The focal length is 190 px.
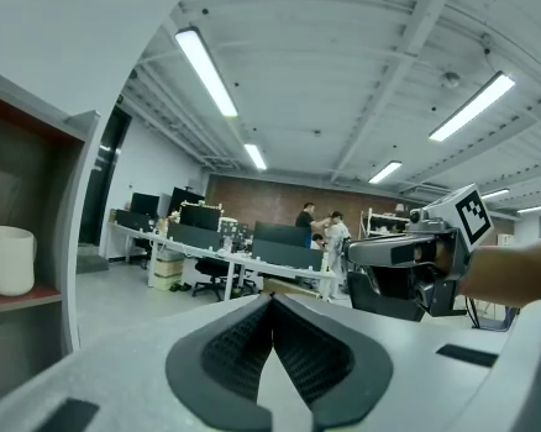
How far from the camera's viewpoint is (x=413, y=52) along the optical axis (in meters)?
0.961

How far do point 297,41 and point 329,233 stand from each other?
123.14 inches

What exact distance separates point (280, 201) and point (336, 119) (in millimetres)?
2834

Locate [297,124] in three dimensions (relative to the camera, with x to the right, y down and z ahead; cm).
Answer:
(44.3, -150.3, 283.2)

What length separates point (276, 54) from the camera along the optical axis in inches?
59.41

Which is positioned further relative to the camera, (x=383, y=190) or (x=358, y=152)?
(x=383, y=190)

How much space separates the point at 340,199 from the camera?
4.868 m

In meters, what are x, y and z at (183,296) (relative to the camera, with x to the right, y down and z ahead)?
(-1.210, 1.154, 2.395)

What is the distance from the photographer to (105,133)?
231.1 centimetres

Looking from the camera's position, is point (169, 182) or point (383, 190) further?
point (383, 190)

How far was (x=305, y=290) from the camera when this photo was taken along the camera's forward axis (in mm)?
2118

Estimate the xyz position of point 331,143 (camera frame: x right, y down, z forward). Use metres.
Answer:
(1.166, -1.357, 3.296)

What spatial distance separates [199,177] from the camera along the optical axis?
5035mm

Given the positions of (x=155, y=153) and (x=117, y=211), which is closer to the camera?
(x=117, y=211)

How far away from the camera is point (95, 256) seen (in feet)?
8.031

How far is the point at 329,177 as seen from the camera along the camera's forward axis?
4.853m

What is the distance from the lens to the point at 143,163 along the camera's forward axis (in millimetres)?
3259

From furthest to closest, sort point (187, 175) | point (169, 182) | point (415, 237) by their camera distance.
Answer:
point (187, 175)
point (169, 182)
point (415, 237)

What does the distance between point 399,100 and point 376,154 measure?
1.665 metres

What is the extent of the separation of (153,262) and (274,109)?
2.869m

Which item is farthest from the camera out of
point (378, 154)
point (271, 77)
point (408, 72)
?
point (378, 154)

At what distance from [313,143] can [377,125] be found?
4.228 ft

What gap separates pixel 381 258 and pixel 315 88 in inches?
94.04
